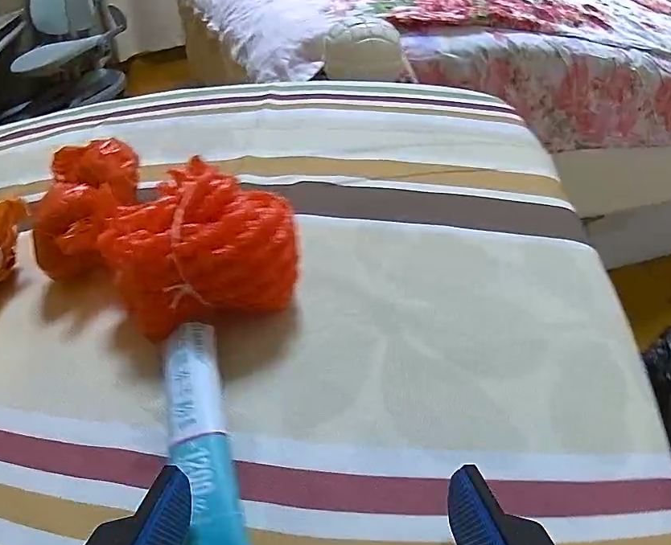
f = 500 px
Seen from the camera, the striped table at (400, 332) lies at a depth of 0.175 metres.
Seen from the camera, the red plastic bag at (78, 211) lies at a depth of 0.181 metres.
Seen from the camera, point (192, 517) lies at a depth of 0.115 metres.
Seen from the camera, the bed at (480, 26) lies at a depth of 0.619 metres.
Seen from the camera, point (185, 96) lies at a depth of 0.367 metres.
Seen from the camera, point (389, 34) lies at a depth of 0.504 metres.
